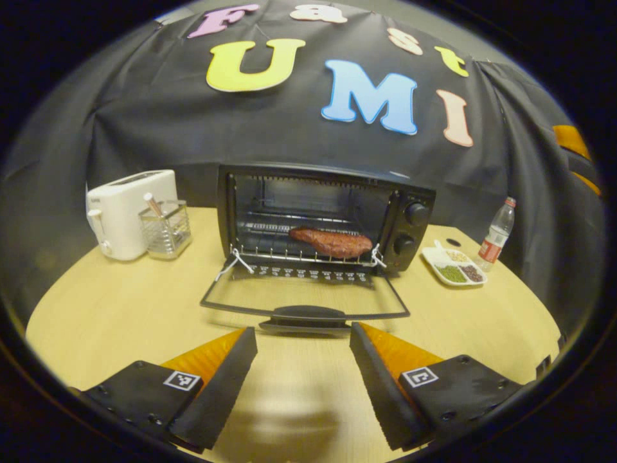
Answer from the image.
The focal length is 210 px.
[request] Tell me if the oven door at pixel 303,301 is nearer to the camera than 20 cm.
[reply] No
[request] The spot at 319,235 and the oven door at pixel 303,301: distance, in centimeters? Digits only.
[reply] 12.7
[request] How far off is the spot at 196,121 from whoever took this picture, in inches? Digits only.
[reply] 19.9
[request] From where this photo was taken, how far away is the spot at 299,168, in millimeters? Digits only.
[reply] 280
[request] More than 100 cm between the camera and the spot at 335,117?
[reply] No
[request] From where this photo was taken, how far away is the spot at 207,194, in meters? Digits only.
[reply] 0.615
